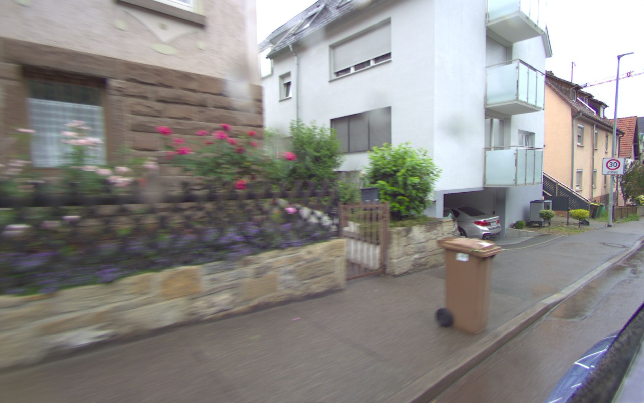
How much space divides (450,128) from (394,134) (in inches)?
67.6

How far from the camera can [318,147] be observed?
26.7 feet

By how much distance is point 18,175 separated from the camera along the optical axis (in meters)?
3.30

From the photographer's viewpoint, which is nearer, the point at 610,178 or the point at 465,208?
the point at 465,208

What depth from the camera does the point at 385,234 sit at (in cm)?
542

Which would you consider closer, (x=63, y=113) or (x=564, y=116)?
(x=63, y=113)

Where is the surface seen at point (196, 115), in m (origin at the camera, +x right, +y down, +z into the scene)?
(-1.89, -1.23, 5.20)

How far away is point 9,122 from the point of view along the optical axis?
379 cm

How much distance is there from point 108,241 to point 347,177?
5.02m

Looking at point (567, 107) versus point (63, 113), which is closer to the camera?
point (63, 113)

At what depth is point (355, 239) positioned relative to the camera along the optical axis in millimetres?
5946

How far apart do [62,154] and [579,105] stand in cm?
2483

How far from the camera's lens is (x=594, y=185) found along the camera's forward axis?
24.3 meters

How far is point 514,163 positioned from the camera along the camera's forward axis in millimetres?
11197

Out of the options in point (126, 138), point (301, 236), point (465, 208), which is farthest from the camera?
point (465, 208)

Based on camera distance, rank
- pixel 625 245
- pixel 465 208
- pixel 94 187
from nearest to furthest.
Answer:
pixel 94 187 → pixel 625 245 → pixel 465 208

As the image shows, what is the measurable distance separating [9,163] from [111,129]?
1144 mm

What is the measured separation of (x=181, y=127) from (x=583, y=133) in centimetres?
2661

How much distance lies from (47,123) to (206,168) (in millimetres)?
2061

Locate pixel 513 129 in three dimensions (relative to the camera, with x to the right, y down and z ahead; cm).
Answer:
(795, -265, 1355)

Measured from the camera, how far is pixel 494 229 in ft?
40.7

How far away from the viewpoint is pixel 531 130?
50.2ft

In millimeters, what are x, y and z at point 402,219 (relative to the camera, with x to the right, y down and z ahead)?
(1626, 393, 6374)
